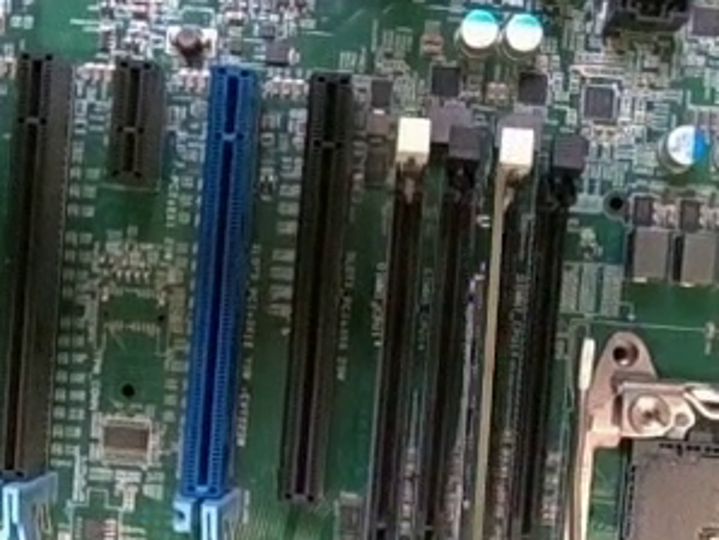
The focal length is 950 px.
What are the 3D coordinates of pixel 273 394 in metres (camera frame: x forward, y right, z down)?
(0.205, -0.018, 0.027)

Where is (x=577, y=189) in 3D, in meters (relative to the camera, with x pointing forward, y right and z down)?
(0.205, 0.047, -0.017)

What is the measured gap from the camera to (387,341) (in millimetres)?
203

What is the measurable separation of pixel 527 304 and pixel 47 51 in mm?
117

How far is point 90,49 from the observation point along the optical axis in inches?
8.31

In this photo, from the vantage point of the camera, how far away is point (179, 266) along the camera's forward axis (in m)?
0.21

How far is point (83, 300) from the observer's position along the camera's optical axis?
20.8cm

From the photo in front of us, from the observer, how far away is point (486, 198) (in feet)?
0.66

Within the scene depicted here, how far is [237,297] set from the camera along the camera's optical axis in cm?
20.2

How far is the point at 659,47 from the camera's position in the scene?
0.21 m

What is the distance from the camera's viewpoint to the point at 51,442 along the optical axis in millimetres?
206

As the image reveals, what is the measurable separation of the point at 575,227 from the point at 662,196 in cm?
2.0

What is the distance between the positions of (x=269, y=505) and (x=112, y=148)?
0.270 ft

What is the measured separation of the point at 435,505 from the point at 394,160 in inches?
2.93

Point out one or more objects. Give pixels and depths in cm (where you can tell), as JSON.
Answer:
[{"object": "ram", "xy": [488, 338]}, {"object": "glossy green motherboard", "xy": [121, 251], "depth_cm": 20.8}]
